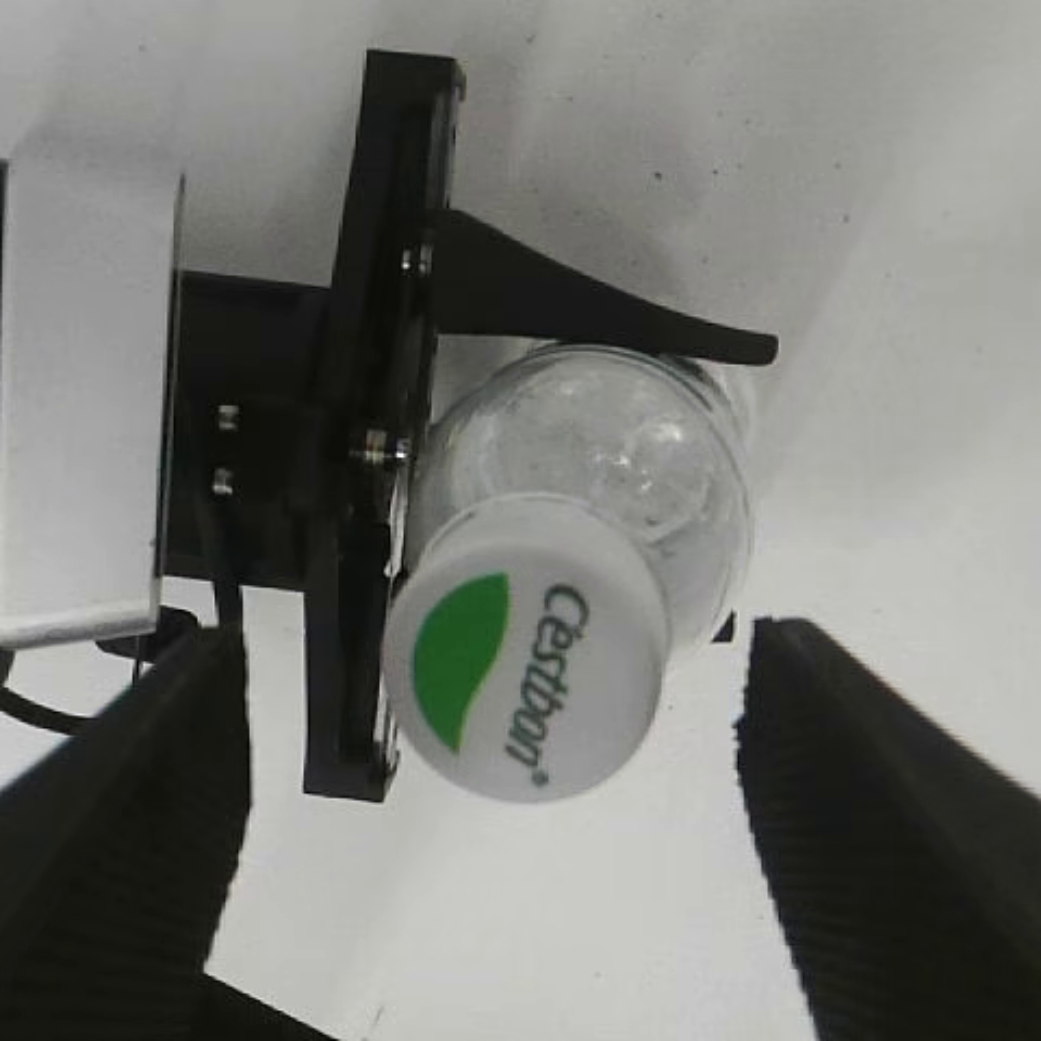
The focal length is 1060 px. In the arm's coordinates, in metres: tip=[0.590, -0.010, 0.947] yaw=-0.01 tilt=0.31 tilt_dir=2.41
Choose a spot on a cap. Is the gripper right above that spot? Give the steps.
Cap: at (525, 653)
Spot straight below the gripper: (497, 703)
Offset right in the image ≈ 0.004 m
Offset up in the image ≈ 0.010 m
Image right, in the arm's axes = (cos(yaw), sin(yaw)) = (cos(-0.01), sin(-0.01)) = (1.000, -0.010)
Image up, in the arm's axes = (-sin(yaw), cos(yaw)) = (0.010, 1.000)
Move = offset right × image right + offset up × image up = 0.004 × (1.000, -0.010) + 0.010 × (0.010, 1.000) = (0.004, 0.010) m
New position = tip + move = (0.590, -0.010) + (0.004, 0.010) = (0.594, 0.000) m
Distance to move = √(0.004² + 0.010²) = 0.011 m
Lined up (within 0.02 m)? 0.011 < 0.02, so yes
